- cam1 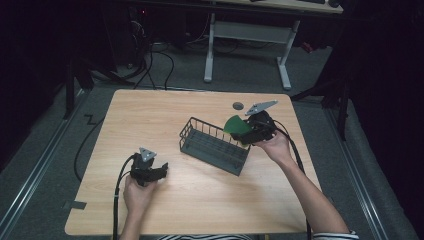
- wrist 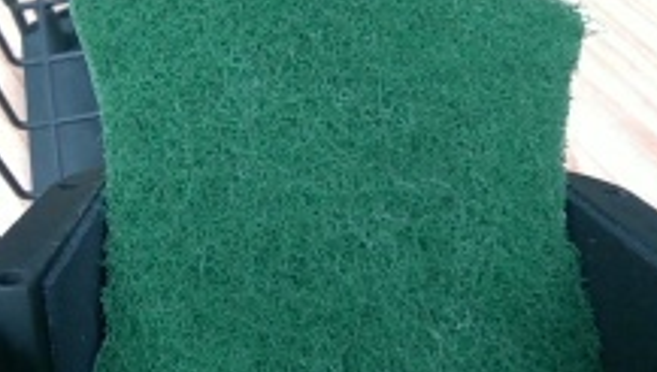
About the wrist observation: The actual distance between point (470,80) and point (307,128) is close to 2.1 centimetres.
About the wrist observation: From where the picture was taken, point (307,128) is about 7.7 centimetres away.
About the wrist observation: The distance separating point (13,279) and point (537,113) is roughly 6.3 centimetres.
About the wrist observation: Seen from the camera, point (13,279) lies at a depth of 6.3 centimetres.
